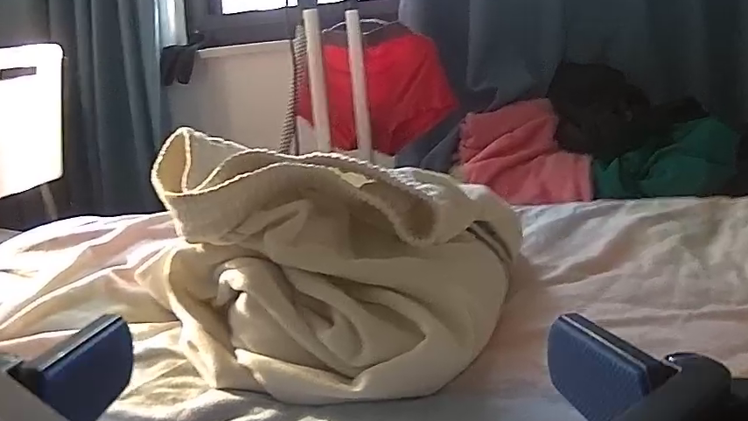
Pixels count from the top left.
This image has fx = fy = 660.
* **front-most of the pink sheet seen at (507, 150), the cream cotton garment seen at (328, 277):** The cream cotton garment
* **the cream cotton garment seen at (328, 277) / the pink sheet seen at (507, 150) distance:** 107.0 cm
